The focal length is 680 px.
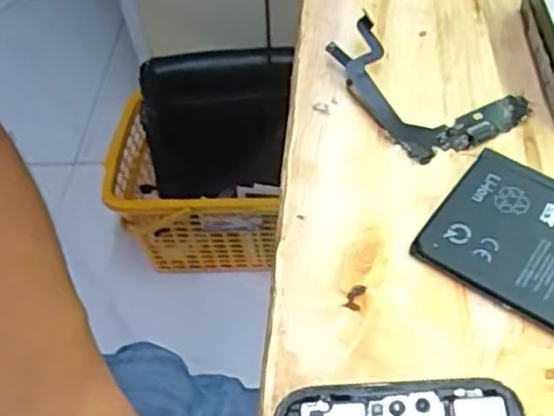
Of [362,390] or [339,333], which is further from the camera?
[339,333]

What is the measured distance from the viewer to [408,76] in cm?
33.3

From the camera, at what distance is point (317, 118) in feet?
1.032

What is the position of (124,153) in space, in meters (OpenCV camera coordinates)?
(-0.219, -0.081, 1.040)

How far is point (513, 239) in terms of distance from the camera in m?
0.256

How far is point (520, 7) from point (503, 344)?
0.199 meters

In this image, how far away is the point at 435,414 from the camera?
0.679 feet

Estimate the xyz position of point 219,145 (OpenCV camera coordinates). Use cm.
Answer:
(-8.1, -9.2, 101.4)

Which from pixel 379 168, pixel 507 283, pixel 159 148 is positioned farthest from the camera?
pixel 159 148

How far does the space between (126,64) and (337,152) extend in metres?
1.226

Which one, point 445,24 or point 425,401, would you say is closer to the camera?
point 425,401

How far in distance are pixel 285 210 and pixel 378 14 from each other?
14.0 centimetres

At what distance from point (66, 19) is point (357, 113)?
4.262 feet

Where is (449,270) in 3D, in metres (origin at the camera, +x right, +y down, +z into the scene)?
(0.066, 0.024, 0.255)

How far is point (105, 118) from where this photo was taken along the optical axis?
1.462m

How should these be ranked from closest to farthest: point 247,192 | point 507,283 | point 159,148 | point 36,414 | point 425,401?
point 36,414, point 425,401, point 507,283, point 247,192, point 159,148

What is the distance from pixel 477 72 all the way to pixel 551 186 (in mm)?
80

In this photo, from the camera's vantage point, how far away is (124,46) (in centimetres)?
143.1

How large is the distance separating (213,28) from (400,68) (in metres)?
0.699

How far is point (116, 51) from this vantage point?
1.444m

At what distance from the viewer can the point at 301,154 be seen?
0.301 metres

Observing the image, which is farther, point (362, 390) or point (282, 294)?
point (282, 294)

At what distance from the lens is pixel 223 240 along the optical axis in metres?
1.039
